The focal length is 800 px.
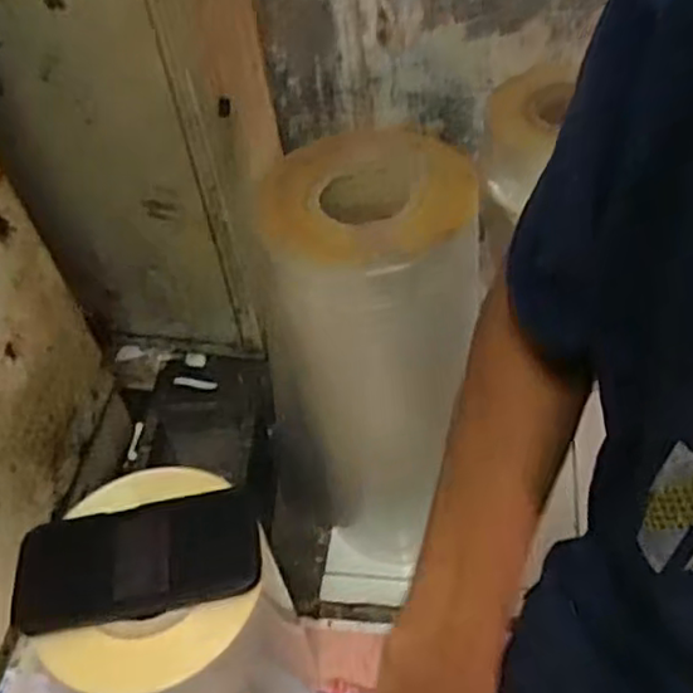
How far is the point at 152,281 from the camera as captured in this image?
1.182 metres

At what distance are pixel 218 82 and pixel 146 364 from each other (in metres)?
0.469

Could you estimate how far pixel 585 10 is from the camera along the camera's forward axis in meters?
1.026

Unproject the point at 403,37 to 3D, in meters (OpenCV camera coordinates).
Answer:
(0.078, -0.428, 1.102)

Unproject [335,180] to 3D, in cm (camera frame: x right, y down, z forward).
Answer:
(-1.0, -14.5, 70.2)

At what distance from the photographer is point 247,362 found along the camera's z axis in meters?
1.225

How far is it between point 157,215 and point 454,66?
459mm

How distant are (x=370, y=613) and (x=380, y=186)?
434mm

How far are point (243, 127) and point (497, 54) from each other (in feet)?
1.218

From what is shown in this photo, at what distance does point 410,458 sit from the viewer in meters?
0.875

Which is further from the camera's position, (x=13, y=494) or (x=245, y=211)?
(x=245, y=211)

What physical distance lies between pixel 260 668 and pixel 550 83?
0.679m

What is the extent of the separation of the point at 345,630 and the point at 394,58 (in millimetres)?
760

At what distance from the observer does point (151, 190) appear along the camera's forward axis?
1044mm

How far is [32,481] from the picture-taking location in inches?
35.49

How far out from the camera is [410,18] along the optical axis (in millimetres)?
1080

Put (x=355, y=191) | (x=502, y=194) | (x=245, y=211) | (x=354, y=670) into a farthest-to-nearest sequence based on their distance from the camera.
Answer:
(x=245, y=211) > (x=502, y=194) > (x=354, y=670) > (x=355, y=191)

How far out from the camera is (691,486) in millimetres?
288

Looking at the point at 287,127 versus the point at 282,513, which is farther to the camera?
the point at 287,127

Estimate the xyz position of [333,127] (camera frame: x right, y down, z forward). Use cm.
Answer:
(-1.9, -33.2, 121.6)

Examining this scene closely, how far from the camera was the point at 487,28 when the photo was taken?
1.066m

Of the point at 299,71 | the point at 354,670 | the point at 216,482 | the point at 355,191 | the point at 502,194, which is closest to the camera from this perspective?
the point at 216,482

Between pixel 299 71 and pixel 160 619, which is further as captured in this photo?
pixel 299 71
